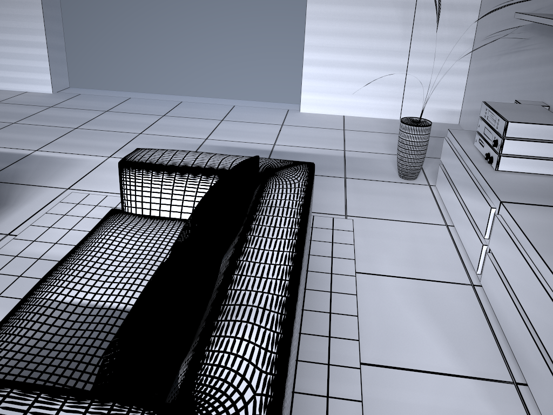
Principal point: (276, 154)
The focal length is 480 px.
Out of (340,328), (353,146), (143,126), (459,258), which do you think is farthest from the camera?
(143,126)

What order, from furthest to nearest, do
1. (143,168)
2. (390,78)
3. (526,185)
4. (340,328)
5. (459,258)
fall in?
(390,78) > (459,258) > (526,185) > (143,168) > (340,328)

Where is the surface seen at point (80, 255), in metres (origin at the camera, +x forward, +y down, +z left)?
(1.85, 0.39, 0.76)

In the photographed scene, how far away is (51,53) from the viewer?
5.35 metres

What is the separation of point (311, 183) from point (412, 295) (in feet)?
2.44

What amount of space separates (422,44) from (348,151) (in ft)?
5.08

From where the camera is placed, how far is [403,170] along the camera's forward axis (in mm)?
3452

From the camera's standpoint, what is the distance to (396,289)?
2.25 m

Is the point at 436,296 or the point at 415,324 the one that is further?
the point at 436,296

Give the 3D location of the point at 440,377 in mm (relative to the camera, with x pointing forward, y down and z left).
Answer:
(1754, 821, -606)

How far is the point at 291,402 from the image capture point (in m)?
1.62

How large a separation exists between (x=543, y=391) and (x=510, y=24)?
9.81 ft

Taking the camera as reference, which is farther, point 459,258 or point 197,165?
point 459,258

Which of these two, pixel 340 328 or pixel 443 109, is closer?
pixel 340 328

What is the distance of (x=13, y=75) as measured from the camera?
5.43 metres

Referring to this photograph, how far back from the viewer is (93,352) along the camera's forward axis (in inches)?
54.9

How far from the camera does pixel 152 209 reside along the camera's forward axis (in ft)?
7.18

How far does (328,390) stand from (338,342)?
25 cm

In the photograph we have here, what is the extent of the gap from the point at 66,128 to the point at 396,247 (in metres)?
3.15

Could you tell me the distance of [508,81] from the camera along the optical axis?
3.69 meters

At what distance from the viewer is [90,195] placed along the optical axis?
303cm

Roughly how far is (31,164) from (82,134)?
73 centimetres

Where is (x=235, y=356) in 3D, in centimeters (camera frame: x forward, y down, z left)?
(107, 45, 9)
